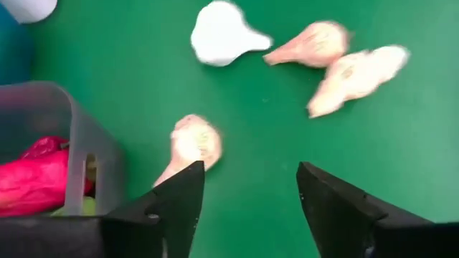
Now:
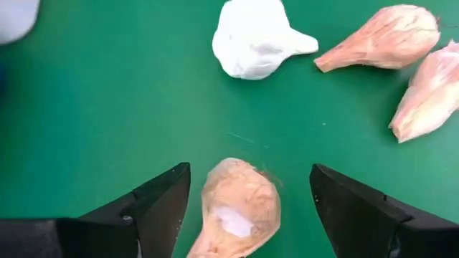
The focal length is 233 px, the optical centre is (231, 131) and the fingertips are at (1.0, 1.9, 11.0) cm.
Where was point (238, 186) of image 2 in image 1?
[192, 129]
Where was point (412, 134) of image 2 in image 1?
[318, 113]
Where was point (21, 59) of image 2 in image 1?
[46, 34]
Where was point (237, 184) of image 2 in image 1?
[191, 129]
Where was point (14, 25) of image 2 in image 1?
[42, 8]
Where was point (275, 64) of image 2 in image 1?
[233, 56]
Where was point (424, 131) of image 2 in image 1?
[326, 111]
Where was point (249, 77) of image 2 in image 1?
[215, 64]
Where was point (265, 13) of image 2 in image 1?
[227, 20]
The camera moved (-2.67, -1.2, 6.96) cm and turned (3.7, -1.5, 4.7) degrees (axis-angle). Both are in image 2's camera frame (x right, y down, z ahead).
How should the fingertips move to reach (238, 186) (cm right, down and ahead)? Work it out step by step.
Same point in image 1: (192, 129)
Lens distortion: small
Without the rotation = (192, 129) rotated by (-3.7, 1.5, -4.7) degrees = (199, 147)
Shift in x = 199 - 238 = -39 px
Pixels from centre = 199 - 231 = -32 px
Depth = (focal length * move right - pixels from centre * move ahead) / shift = (233 * (-2.67) - (-32) * 6.96) / (-39) = (-622.11 - (-222.72)) / (-39) = -399.39 / (-39) = 10.2 cm
Right of the camera = (x - centre x) * depth / focal length = (238 - 231) * 10.2 / 233 = 0.3 cm
Down from the camera = (y - centre y) * depth / focal length = (186 - 131) * 10.2 / 233 = 2.4 cm
Offset = (right, down, depth) - fingertips = (0.3, 2.4, 10.2) - (1.0, 1.9, 11.0) = (-0.7, 0.5, -0.8) cm
Between the fingers? yes
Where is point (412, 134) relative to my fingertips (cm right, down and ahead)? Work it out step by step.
Same point in image 1: (318, 113)
Lens distortion: small
Without the rotation = (318, 113) rotated by (-3.7, 1.5, -4.7) degrees = (323, 121)
Shift in x = 323 - 412 = -89 px
Pixels from centre = 323 - 231 = 92 px
Depth = (focal length * move right - pixels from centre * move ahead) / shift = (233 * (-2.67) - 92 * 6.96) / (-89) = (-622.11 - 640.32) / (-89) = -1262.43 / (-89) = 14.2 cm
Right of the camera: about 11.2 cm
Down from the camera: about 0.2 cm
Offset = (right, down, depth) - fingertips = (11.2, 0.2, 14.2) - (1.0, 1.9, 11.0) = (10.2, -1.7, 3.2) cm
Between the fingers? no
